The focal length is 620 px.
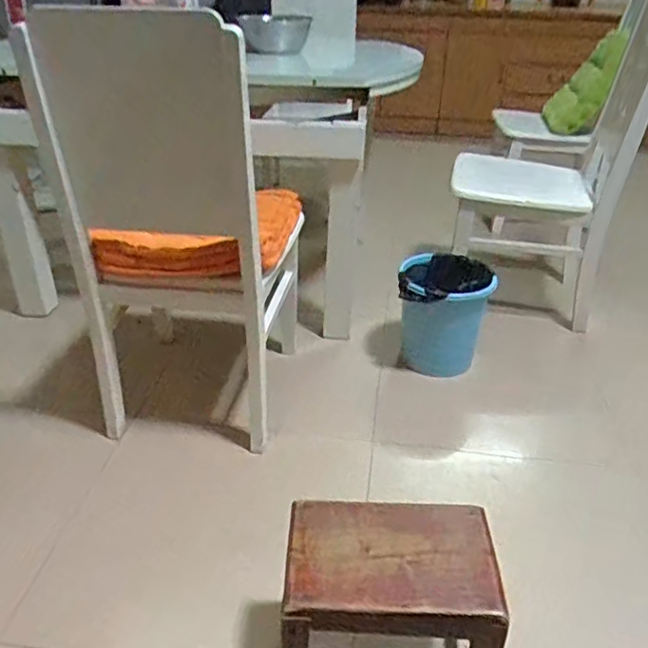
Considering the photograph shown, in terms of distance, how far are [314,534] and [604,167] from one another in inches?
90.75

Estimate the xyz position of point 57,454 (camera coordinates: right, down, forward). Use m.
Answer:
(-0.616, 0.302, 1.424)

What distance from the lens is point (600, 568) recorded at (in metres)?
1.38

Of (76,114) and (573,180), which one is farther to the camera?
(573,180)

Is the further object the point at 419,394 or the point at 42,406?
the point at 42,406

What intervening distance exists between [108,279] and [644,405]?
1.29 metres

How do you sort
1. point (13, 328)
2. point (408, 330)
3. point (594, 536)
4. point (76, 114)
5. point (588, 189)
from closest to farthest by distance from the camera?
point (76, 114) < point (594, 536) < point (408, 330) < point (13, 328) < point (588, 189)

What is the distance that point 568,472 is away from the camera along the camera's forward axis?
4.683 ft

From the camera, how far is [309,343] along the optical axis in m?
1.84

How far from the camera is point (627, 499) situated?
140.2cm

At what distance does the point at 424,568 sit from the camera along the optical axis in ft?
2.82

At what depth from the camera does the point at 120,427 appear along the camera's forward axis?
1.47 meters

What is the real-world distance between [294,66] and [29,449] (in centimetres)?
158.3

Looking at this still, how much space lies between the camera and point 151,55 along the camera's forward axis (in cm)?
103.6

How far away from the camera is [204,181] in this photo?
121.5 cm

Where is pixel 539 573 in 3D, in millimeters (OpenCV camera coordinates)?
(491, 570, 1403)

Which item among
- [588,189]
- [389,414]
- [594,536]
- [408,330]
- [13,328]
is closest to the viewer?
[594,536]

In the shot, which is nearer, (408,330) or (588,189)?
(408,330)

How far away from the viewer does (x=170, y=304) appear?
4.444ft

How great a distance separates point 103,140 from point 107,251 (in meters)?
0.22

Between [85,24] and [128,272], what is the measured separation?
47.4 cm

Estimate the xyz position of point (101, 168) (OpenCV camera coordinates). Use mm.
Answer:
(-443, -308, 1226)

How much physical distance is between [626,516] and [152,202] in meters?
1.25
